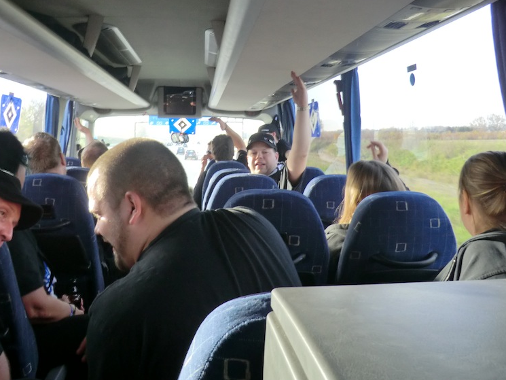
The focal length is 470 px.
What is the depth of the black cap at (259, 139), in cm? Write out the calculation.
Edges: (246, 146), (276, 147)
Physical size ≈ 18.0 cm
Size in the image = √((276 - 246)² + (147 - 146)²) = 30 px
Depth = focal length · physical size / size in the image = 470 · 18.0 / 30 = 282.0 cm
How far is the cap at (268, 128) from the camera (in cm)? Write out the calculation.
Edges: (258, 128), (279, 131)
Physical size ≈ 18.4 cm
Size in the image = √((279 - 258)² + (131 - 128)²) = 21 px
Depth = focal length · physical size / size in the image = 470 · 18.4 / 21 = 411.8 cm
